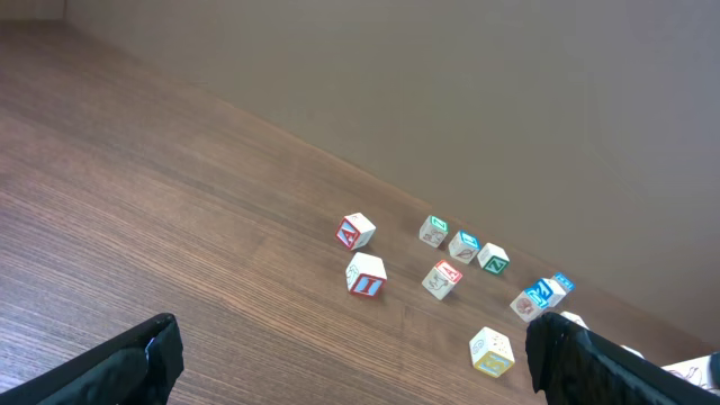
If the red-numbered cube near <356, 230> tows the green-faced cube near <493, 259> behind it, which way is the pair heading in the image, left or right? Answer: left
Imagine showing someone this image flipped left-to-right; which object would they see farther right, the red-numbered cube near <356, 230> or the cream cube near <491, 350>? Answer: the red-numbered cube
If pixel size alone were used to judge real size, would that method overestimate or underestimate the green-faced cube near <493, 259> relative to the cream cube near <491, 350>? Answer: underestimate
